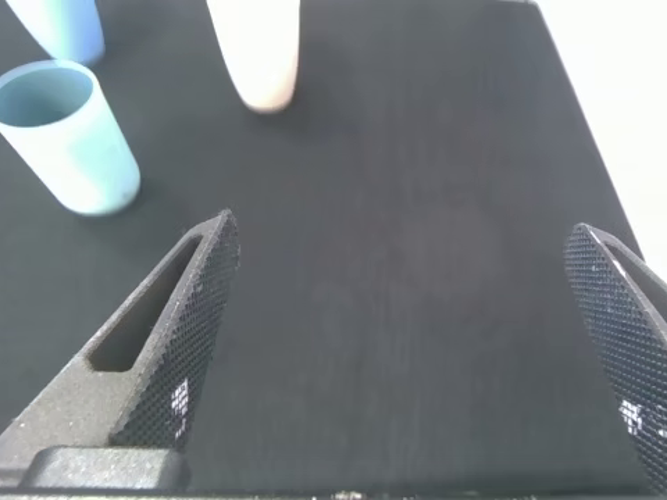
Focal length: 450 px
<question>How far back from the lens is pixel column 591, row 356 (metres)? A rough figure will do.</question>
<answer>Estimated at 0.32 m.</answer>
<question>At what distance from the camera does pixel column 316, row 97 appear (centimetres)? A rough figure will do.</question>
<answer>Approximately 48 cm.</answer>
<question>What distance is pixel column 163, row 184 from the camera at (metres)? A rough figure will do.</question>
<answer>Pixel column 163, row 184 sits about 0.41 m away.</answer>
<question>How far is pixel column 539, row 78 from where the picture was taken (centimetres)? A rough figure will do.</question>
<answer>About 50 cm.</answer>
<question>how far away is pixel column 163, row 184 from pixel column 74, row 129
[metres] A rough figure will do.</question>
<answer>Around 0.10 m.</answer>
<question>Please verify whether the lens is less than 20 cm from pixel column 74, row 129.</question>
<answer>no</answer>
